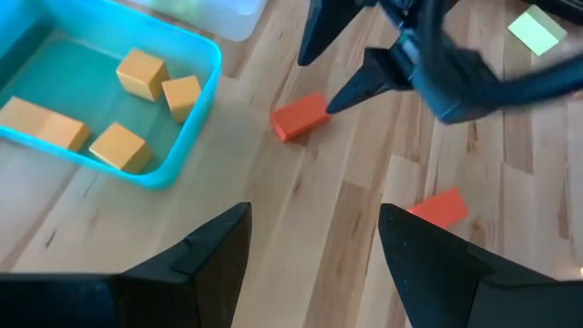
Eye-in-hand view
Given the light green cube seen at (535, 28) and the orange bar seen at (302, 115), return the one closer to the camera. It's the orange bar.
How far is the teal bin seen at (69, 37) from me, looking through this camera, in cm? About 28.4 cm.
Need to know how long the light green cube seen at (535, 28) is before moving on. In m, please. About 0.061 m.
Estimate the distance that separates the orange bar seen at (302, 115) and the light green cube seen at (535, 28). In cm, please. It comes to 38.0 cm.
